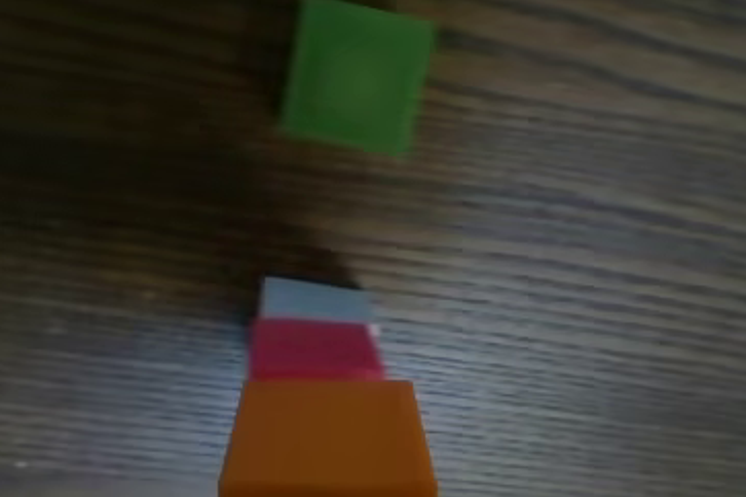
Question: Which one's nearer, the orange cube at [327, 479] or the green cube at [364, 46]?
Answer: the orange cube

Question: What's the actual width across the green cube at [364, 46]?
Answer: 1.0 inches

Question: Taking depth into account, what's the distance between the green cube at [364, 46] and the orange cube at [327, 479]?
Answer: 3.4 inches

